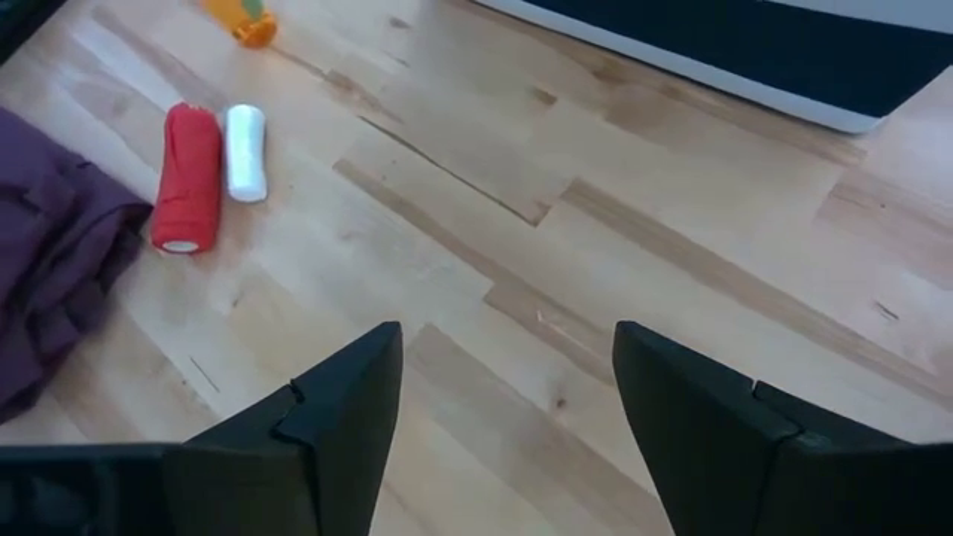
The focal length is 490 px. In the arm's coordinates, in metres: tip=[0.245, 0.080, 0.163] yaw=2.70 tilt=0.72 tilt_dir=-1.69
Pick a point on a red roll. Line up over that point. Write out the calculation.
Red roll: pixel (185, 197)
Spot straight below the gripper: (578, 396)
Error right in the picture ≈ -0.257 m
Error up in the picture ≈ 0.134 m
Picture right, in the arm's axes = (cos(yaw), sin(yaw)) = (cos(2.70), sin(2.70)) = (-0.904, 0.427)
Picture up, in the arm's axes = (-sin(yaw), cos(yaw)) = (-0.427, -0.904)
Move = error right * picture right + error up * picture up = -0.257 * (-0.904, 0.427) + 0.134 * (-0.427, -0.904) = (0.175, -0.231) m
Target = tip + move = (0.245, 0.080) + (0.175, -0.231) = (0.420, -0.151) m
Length of the move = sqrt(0.175^2 + (-0.231)^2) = 0.290 m
Lined up already (within 0.02 m)? 0.290 >= 0.02, so no
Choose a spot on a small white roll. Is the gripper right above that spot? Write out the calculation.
Small white roll: pixel (244, 152)
Spot straight below the gripper: (578, 396)
Error right in the picture ≈ -0.223 m
Error up in the picture ≈ 0.171 m
Picture right, in the arm's axes = (cos(yaw), sin(yaw)) = (cos(2.70), sin(2.70)) = (-0.904, 0.427)
Picture up, in the arm's axes = (-sin(yaw), cos(yaw)) = (-0.427, -0.904)
Move = error right * picture right + error up * picture up = -0.223 * (-0.904, 0.427) + 0.171 * (-0.427, -0.904) = (0.129, -0.250) m
Target = tip + move = (0.245, 0.080) + (0.129, -0.250) = (0.374, -0.170) m
Length of the move = sqrt(0.129^2 + (-0.250)^2) = 0.281 m
Lined up (within 0.02 m)? 0.281 >= 0.02, so no
